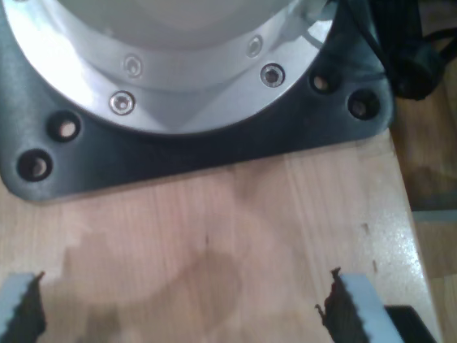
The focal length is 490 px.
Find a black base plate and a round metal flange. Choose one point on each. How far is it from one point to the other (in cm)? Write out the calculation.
Black base plate: at (108, 155), depth ~ 17.9 cm
Round metal flange: at (200, 90), depth ~ 17.2 cm
Gap across the image ~ 4.0 cm
Depth gap = 17.9 - 17.2 = 0.7 cm
Total distance = sqrt(gap across the image**2 + depth gap**2) = sqrt(4.0**2 + 0.7**2) = 4.1 cm
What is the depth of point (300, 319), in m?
0.180
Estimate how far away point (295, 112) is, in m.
0.184
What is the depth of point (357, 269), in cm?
18.4
